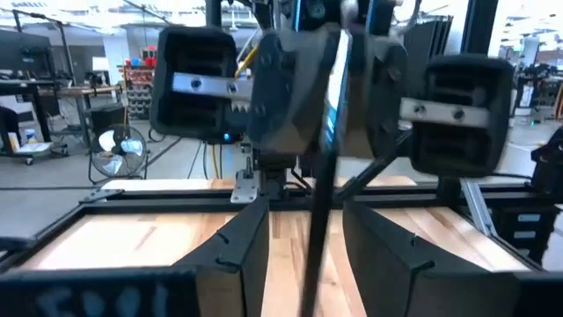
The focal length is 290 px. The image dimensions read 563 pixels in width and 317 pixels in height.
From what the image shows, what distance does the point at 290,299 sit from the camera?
344 mm

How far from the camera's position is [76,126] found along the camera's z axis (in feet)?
12.811

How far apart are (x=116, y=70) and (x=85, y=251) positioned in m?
4.709

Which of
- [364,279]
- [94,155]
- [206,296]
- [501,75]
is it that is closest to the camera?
[206,296]

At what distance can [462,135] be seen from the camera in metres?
0.159

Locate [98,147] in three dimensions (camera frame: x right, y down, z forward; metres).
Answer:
(-1.995, -0.146, 3.045)

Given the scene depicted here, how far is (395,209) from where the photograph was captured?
569 mm

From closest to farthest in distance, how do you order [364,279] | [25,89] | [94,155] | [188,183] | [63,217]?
[364,279]
[63,217]
[188,183]
[94,155]
[25,89]

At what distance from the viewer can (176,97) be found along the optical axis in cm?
16.3

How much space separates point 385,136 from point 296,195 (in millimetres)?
471

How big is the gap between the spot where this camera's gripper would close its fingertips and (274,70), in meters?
0.069

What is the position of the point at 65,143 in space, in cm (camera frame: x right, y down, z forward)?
(-283.9, -23.3, 366.1)

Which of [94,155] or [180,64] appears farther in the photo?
[94,155]

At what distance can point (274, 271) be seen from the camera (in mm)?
393

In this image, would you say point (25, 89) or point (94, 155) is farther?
point (25, 89)

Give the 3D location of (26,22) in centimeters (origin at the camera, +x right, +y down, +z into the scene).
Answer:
(-343.4, -184.9, 377.2)

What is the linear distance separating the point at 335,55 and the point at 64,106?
4944 mm

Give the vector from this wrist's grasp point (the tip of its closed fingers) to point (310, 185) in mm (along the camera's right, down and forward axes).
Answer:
(51, 36, 539)

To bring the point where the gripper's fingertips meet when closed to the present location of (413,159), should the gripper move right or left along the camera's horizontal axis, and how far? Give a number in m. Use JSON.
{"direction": "right", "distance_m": 0.064}

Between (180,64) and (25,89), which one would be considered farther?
(25,89)

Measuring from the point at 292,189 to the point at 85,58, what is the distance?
190.13 inches

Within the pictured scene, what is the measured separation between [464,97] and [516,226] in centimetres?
59.5

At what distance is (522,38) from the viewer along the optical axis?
13.622 ft

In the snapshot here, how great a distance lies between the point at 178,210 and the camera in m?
0.554

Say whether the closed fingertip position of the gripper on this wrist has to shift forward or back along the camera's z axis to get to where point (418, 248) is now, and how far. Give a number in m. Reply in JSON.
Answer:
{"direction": "back", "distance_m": 0.042}

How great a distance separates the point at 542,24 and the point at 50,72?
666.0 centimetres

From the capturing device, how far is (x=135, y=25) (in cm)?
410.3
